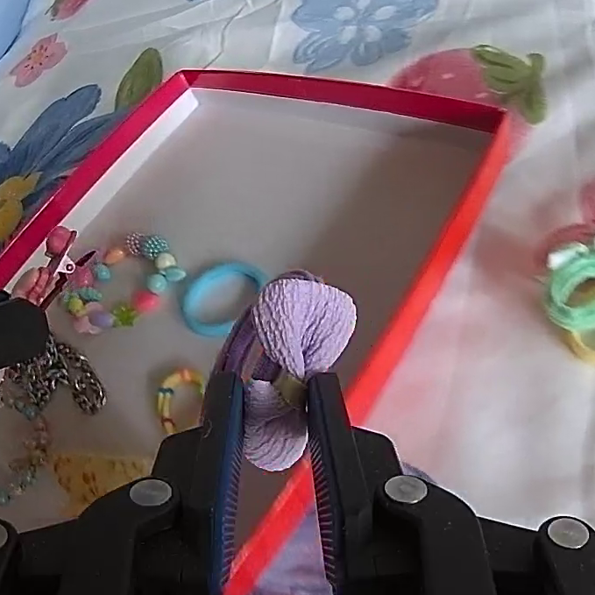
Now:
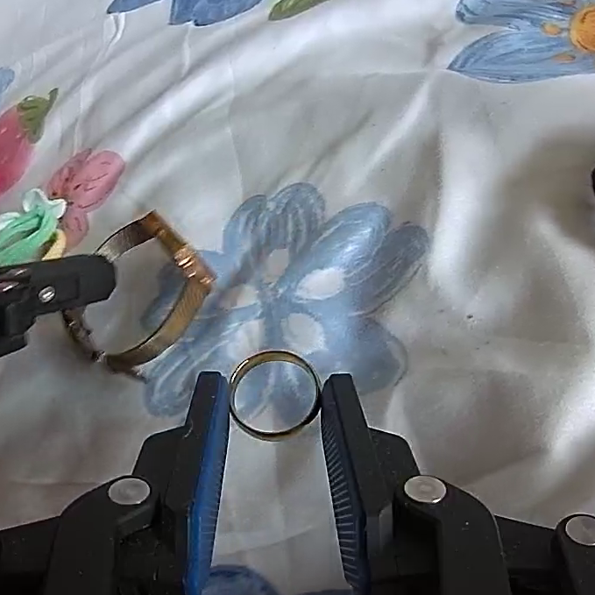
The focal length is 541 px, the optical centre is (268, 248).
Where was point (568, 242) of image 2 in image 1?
out of view
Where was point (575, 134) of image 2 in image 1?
out of view
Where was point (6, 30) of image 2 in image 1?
out of view
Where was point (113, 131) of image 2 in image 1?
out of view
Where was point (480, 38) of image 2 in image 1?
out of view
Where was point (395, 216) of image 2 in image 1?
out of view
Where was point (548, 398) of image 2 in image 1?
out of view
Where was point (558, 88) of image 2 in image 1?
out of view
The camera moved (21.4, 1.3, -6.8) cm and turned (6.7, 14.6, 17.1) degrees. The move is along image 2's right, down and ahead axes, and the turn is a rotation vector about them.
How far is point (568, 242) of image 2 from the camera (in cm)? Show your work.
Match in image 1: out of view, so can't triangulate
Depth ≈ 15.3 cm
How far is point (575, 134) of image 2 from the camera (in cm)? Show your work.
Match in image 1: out of view, so can't triangulate
Depth ≈ 17.5 cm
